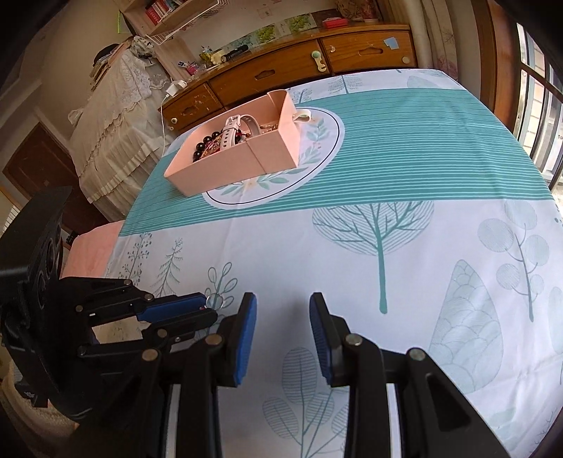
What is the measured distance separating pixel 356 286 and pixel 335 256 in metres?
0.028

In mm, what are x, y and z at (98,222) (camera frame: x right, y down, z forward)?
(-2502, -278, 2126)

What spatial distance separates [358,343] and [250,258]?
0.123 meters

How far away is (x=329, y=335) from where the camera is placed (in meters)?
0.082

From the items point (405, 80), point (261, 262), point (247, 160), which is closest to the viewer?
point (261, 262)

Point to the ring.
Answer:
(215,300)

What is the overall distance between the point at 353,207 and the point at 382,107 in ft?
0.574

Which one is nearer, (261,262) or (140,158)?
(261,262)

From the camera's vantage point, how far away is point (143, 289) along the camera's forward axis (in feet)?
0.736

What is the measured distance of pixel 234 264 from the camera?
0.183 metres

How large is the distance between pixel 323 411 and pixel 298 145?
250 mm

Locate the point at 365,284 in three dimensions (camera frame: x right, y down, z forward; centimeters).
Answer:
(5.4, 2.7, 13.1)

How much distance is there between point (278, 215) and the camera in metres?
0.192

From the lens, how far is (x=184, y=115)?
33.50 inches

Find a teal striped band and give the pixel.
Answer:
(405,169)

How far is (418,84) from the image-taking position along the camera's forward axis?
0.223 metres

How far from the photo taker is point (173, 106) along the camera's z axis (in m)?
0.800

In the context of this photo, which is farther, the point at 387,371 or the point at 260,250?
the point at 260,250

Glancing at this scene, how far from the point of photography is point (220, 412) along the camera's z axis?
12.0 centimetres
